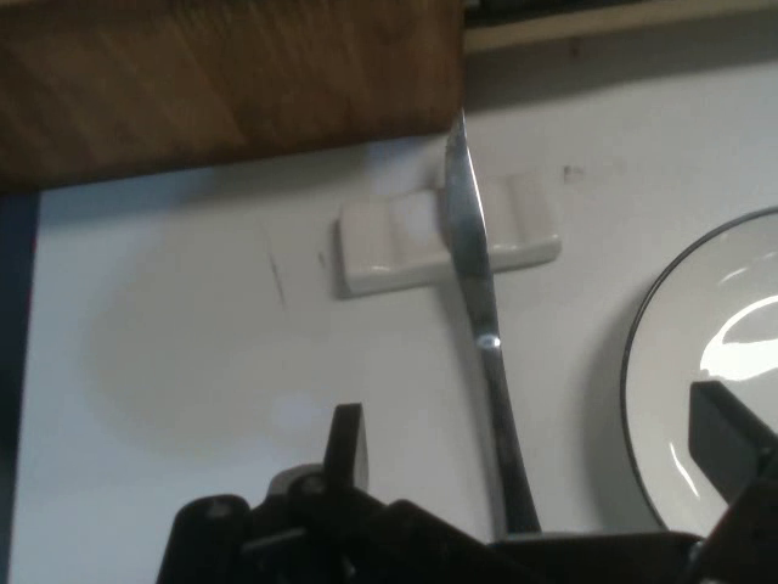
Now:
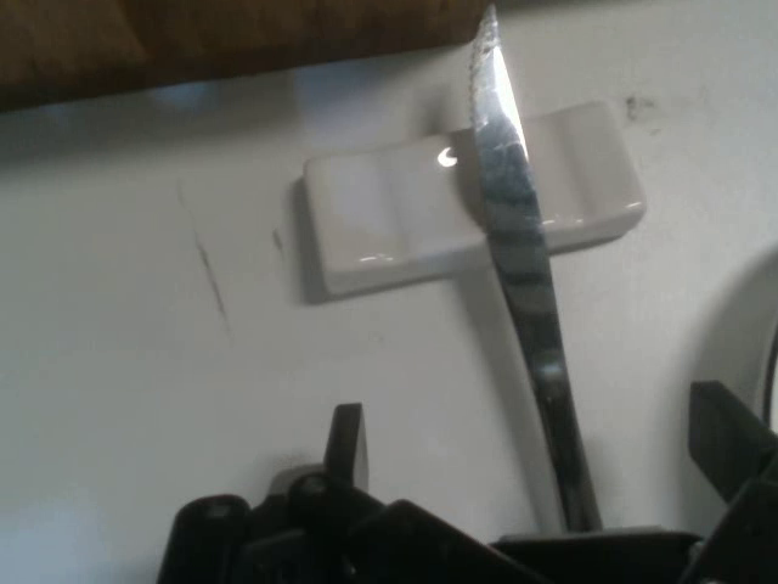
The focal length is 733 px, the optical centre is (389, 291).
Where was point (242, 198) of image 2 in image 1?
[300, 231]
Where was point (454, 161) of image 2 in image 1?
[436, 207]
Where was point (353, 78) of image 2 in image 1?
[377, 154]
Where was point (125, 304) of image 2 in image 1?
[224, 296]
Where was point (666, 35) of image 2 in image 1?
[595, 125]
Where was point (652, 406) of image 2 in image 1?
[564, 374]
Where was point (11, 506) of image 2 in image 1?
[148, 417]
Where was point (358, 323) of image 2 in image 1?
[370, 312]
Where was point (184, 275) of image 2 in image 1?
[261, 279]
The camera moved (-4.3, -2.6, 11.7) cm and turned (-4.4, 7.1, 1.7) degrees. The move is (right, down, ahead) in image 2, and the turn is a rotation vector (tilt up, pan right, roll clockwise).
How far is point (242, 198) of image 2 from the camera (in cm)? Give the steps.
Same point in image 1: (300, 231)
Lens distortion: small
Corrected for the turn = (300, 231) rotated by (4.4, -7.1, -1.7) degrees = (202, 176)
Disparity in x = 202 - 242 = -40 px
Pixels from centre = 202 - 389 = -187 px
Depth = (focal length × move right - pixels from centre × move ahead) / disparity = (733 × (-4.3) - (-187) × 11.7) / (-40) = (-3151.9 - (-2187.9)) / (-40) = -964 / (-40) = 24.1 cm
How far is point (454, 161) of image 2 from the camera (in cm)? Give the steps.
Same point in image 1: (436, 207)
Lens distortion: small
Corrected for the turn = (436, 207) rotated by (4.4, -7.1, -1.7) degrees = (342, 149)
Disparity in x = 342 - 454 = -112 px
Pixels from centre = 342 - 389 = -47 px
Depth = (focal length × move right - pixels from centre × move ahead) / disparity = (733 × (-4.3) - (-47) × 11.7) / (-112) = (-3151.9 - (-549.9)) / (-112) = -2602 / (-112) = 23.2 cm
